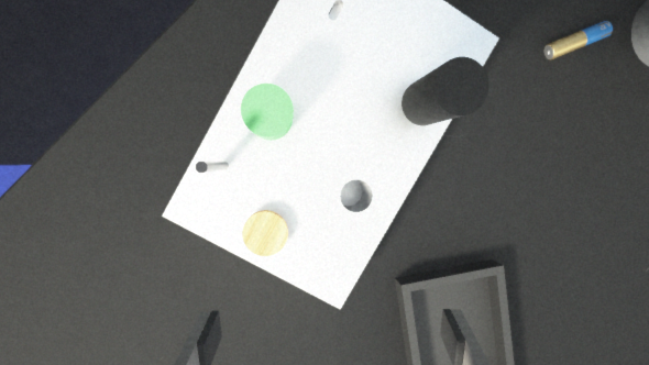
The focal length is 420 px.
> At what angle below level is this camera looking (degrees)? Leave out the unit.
85
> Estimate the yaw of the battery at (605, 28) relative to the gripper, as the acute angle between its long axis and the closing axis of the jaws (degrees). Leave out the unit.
22
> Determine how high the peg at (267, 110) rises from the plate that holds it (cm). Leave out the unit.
3.6
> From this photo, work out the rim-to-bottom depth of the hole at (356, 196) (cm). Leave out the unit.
3.6
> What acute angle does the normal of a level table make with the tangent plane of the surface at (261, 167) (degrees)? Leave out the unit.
90
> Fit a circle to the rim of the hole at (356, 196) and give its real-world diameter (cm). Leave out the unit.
1.9
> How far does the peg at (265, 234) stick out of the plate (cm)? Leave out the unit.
0.8
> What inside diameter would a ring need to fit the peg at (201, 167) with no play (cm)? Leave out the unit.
0.5
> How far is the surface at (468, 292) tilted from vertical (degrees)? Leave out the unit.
90
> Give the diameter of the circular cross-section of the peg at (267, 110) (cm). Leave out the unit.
2.5
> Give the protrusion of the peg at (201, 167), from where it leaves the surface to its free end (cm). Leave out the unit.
6.2
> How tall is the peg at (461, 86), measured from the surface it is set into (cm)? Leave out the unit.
5.5
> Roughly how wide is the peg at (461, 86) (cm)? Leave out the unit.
2.6
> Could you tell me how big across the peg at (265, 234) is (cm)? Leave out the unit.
2.6
